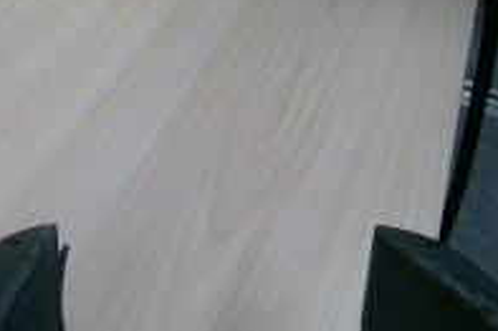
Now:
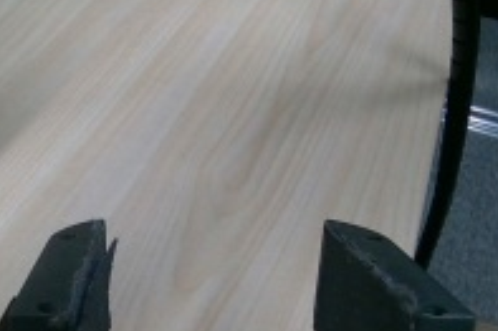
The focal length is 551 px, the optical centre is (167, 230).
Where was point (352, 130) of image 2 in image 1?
[379, 82]
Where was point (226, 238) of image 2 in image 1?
[258, 184]
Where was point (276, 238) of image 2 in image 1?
[309, 185]
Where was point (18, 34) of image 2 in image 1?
out of view
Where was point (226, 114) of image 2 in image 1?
[252, 62]
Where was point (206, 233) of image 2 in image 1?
[238, 179]
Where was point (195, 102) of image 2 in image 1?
[221, 49]
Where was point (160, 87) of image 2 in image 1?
[184, 32]
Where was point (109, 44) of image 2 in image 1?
out of view
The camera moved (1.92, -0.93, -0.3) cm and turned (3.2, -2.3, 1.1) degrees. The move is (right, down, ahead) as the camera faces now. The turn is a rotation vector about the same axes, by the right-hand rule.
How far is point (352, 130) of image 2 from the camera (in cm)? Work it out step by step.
In image 1: (379, 82)
Lens distortion: small
Without the rotation = (379, 82) rotated by (-3.2, 2.3, -1.1) degrees = (399, 108)
Shift in x = 399 - 352 = 47 px
Pixels from centre = 399 - 167 = 232 px
Depth = (focal length * move right - pixels from centre * move ahead) / shift = (551 * 1.92 - 232 * (-0.3)) / 47 = (1057.92 - (-69.6)) / 47 = 1127.52 / 47 = 24.0 cm
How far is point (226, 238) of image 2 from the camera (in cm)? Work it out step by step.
In image 1: (258, 184)
Lens distortion: small
Without the rotation = (258, 184) rotated by (-3.2, 2.3, -1.1) degrees = (280, 213)
Shift in x = 280 - 226 = 54 px
Pixels from centre = 280 - 167 = 113 px
Depth = (focal length * move right - pixels from centre * move ahead) / shift = (551 * 1.92 - 113 * (-0.3)) / 54 = (1057.92 - (-33.9)) / 54 = 1091.82 / 54 = 20.2 cm
